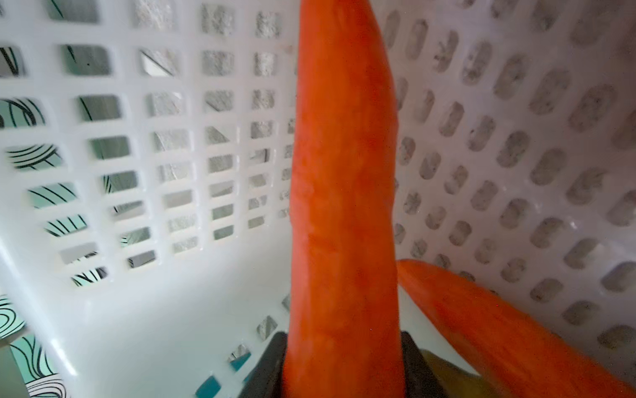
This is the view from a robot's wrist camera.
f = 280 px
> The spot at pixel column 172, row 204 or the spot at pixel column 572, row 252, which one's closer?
The spot at pixel column 572, row 252
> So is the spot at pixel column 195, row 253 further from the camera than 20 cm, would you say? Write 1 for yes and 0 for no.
0
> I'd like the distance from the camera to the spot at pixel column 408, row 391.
7.2 cm
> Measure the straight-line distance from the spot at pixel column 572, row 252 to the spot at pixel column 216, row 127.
10.8 cm
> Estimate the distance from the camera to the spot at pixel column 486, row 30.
6.9 cm
